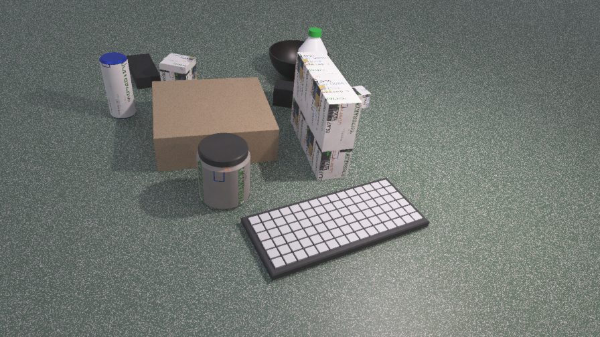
Would the keyboard near (x=330, y=226) be farther from the viewpoint than pixel (x=296, y=104)? (Y/N)
=> N
i need the depth for pixel (x=51, y=49)
(in m) Tell me briefly.
=> 1.167 m.
Which is closest to the camera between pixel (x=163, y=101) and pixel (x=365, y=94)? Tell me briefly.
=> Closer: pixel (x=163, y=101)
Give me the range from the camera to the can near (x=118, y=85). (in m) Tell me briefly.
=> The depth is 0.882 m.
Please determine how far apart the can near (x=118, y=85) and the keyboard near (x=330, y=226) are. (in m) Tell me briefly.
=> That's roughly 0.528 m.
Okay, the box near (x=209, y=115) versus pixel (x=37, y=241): which one's closer to the camera? Tell me briefly.
=> Pixel (x=37, y=241) is closest.
Pixel (x=515, y=262) is less than 0.38 m from camera, true? (Y/N)
=> N
Depth of pixel (x=271, y=212) from the viewer, in m? Tell me briefly.
=> Roughly 0.727 m.
